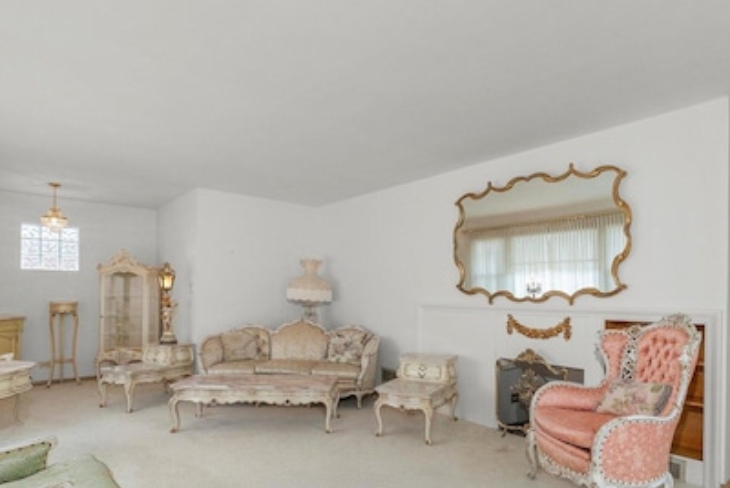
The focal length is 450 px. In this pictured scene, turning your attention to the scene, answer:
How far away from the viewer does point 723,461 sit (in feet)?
9.16

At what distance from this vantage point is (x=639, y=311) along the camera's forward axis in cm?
340

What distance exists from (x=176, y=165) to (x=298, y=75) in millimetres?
2749

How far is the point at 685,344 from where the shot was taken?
8.80 feet

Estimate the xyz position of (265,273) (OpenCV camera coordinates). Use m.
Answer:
(-1.46, 0.49, 6.81)

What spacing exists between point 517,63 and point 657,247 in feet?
6.17

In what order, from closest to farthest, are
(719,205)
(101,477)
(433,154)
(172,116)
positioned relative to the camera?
(101,477)
(719,205)
(172,116)
(433,154)

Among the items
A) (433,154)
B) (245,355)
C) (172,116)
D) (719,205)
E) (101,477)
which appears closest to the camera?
(101,477)

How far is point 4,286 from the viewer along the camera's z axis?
691cm

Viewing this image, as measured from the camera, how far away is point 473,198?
4.85m

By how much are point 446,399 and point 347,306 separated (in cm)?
260

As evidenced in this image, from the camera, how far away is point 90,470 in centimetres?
221

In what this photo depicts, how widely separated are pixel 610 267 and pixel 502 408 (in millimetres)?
1701

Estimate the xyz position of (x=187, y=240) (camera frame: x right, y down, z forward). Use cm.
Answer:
(-250, 1, 663)

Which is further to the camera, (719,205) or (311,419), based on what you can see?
(311,419)

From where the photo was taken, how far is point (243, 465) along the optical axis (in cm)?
347

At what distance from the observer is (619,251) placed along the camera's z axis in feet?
11.8

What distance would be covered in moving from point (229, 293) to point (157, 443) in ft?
8.65

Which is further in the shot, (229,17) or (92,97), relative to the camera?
(92,97)

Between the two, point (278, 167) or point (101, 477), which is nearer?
point (101, 477)

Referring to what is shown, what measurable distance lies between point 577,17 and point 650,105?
141cm

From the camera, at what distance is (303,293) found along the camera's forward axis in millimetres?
6143

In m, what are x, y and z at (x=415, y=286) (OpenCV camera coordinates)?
(0.65, 0.56, 5.48)
